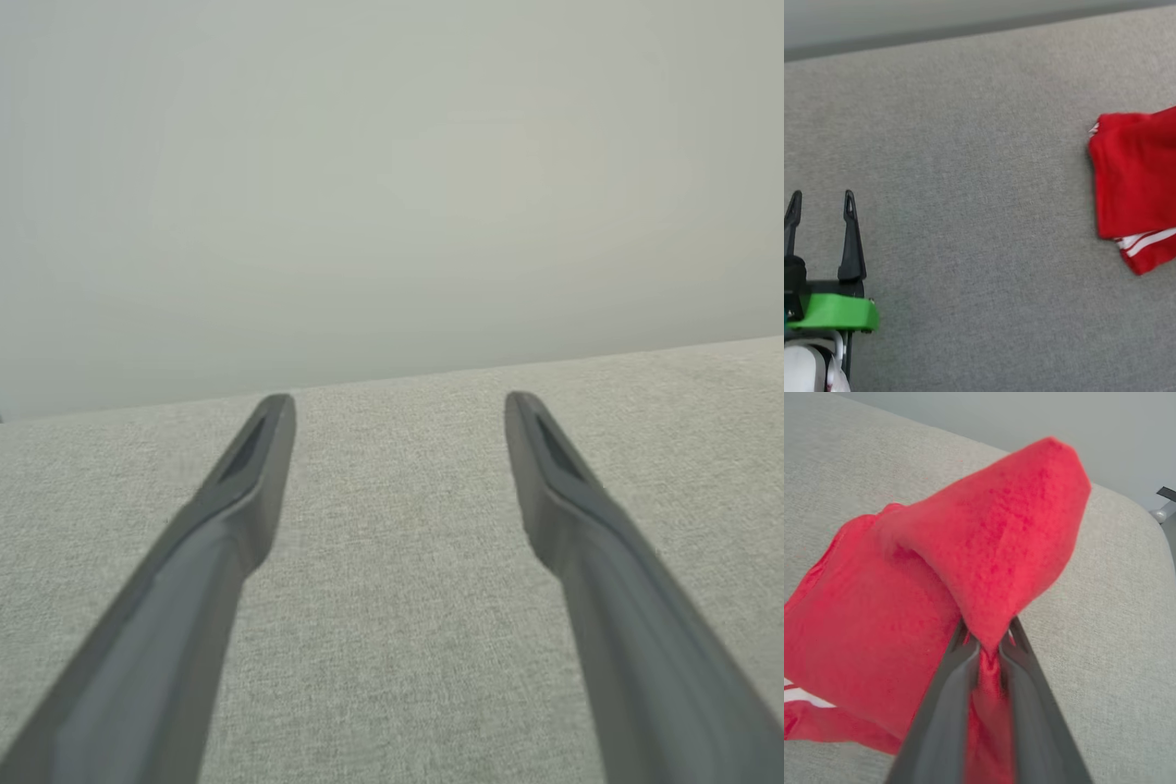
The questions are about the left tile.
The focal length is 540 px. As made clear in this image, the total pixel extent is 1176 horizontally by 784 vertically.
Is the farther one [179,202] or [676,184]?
[676,184]

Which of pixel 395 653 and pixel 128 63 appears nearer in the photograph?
pixel 395 653

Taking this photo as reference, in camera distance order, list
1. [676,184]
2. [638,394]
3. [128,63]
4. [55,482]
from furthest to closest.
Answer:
[676,184] > [128,63] > [638,394] > [55,482]

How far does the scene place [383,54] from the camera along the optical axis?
46.4cm

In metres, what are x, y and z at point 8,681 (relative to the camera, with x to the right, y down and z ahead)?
(-0.146, 0.110, 0.195)

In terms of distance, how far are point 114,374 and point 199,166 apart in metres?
0.265

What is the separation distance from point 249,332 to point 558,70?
41.1 cm

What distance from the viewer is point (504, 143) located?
520mm

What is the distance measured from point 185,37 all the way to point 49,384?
0.406 meters

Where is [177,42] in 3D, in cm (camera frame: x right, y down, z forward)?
(-18.5, -30.3, 43.7)

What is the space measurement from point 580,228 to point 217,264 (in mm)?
395

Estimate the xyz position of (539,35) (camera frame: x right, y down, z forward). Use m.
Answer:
(0.135, -0.326, 0.471)

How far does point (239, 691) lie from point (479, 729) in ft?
0.281

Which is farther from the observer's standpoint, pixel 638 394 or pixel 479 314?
pixel 479 314

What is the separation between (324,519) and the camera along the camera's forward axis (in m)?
0.264

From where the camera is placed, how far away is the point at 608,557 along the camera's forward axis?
0.074m

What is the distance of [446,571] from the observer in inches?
9.28

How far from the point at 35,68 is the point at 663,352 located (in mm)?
592

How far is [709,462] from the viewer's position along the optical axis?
0.978 feet

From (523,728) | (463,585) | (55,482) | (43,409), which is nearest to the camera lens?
(523,728)

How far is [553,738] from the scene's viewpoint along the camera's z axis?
0.584 feet

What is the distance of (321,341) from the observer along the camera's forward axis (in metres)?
0.615

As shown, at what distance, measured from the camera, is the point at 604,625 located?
69mm
